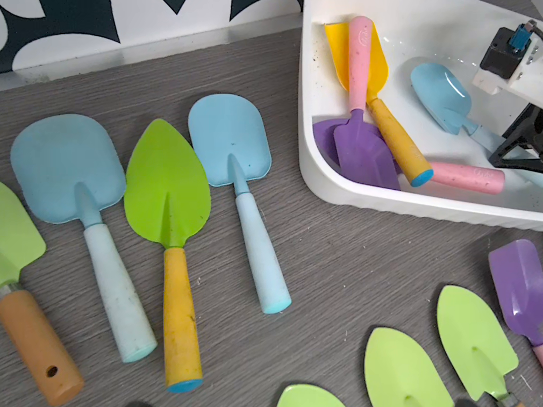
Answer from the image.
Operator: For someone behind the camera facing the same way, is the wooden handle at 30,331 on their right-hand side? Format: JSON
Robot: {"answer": "no"}
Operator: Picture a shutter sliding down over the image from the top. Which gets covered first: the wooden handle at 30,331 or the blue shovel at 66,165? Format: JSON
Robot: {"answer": "the blue shovel"}
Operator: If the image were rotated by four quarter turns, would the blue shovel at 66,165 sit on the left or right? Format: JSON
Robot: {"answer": "left"}
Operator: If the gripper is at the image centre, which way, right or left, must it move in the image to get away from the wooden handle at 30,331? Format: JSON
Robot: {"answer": "right"}
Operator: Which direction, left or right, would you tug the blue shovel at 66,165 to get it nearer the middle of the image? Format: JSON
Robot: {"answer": "right"}
